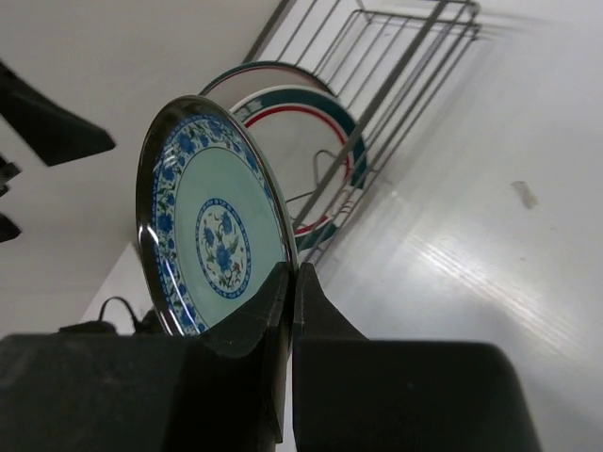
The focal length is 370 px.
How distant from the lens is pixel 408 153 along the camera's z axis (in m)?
0.424

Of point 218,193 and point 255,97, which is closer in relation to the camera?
point 218,193

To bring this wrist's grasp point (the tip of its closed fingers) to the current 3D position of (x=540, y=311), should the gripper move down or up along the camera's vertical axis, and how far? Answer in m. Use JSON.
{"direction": "down", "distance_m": 0.052}

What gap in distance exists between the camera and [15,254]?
647 millimetres

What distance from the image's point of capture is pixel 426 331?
348 mm

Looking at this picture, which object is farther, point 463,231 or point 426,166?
point 426,166

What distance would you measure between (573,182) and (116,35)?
25.22 inches

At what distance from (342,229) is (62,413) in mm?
422

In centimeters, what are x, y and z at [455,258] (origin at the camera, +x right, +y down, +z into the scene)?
(14.0, 3.4, 35.3)

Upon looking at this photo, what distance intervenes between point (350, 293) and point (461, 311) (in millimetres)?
121

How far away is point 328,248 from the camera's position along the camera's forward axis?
0.452m

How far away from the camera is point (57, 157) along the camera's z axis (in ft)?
0.879

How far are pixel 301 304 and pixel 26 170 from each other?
2.242ft

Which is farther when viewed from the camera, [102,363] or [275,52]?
[275,52]

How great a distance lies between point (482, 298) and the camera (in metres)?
0.327

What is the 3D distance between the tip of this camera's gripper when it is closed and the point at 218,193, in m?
0.060

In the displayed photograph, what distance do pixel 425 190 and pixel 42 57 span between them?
57.2 centimetres

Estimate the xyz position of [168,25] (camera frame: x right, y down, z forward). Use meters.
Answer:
(-0.233, -0.325, 0.603)

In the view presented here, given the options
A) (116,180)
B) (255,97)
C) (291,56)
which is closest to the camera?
(255,97)

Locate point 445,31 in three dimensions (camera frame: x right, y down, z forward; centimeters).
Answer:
(16.5, -23.4, 44.6)

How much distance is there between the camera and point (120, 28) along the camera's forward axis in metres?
0.569

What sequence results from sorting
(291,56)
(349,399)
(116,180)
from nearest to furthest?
(349,399), (291,56), (116,180)

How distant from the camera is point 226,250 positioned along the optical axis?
186mm

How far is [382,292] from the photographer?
15.30 inches

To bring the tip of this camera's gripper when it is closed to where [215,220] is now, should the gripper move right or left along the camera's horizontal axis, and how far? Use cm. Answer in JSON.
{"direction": "left", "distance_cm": 4.2}

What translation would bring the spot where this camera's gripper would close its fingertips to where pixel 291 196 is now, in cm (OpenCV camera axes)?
(-1.4, -4.9, 25.9)

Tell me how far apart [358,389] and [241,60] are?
0.752m
